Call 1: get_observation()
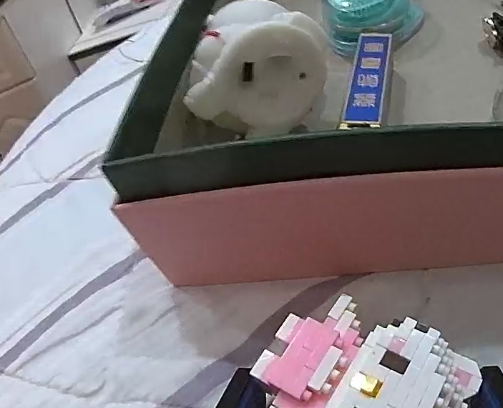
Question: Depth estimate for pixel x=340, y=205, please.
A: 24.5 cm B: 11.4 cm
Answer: B

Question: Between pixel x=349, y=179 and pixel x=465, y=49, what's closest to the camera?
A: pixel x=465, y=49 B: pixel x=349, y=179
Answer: B

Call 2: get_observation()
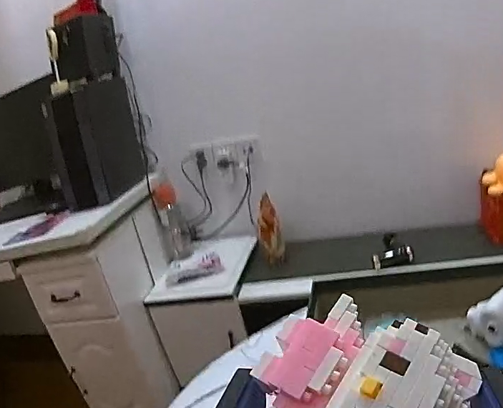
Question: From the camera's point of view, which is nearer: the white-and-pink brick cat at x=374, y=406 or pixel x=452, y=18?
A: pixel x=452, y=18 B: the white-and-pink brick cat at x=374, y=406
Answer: B

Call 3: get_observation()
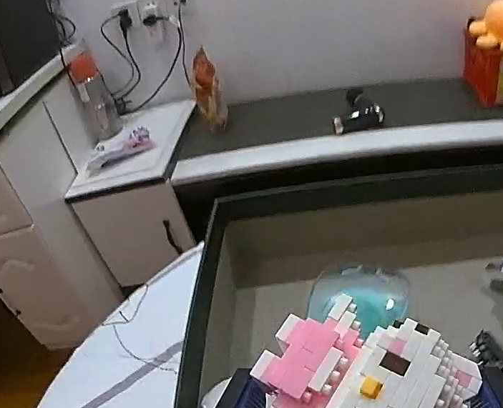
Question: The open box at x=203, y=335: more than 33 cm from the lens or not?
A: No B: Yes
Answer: A

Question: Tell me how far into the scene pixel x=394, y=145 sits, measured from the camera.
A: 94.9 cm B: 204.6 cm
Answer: A

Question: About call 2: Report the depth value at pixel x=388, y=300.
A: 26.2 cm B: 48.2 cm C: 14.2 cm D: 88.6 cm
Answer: B

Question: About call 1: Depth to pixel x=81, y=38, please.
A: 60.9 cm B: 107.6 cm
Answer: B

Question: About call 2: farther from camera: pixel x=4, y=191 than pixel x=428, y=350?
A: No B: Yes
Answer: B

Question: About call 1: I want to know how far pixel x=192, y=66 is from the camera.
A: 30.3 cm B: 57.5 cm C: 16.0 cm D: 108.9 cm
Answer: C

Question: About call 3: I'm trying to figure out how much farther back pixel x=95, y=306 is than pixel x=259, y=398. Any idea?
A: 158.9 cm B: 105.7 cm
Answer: B

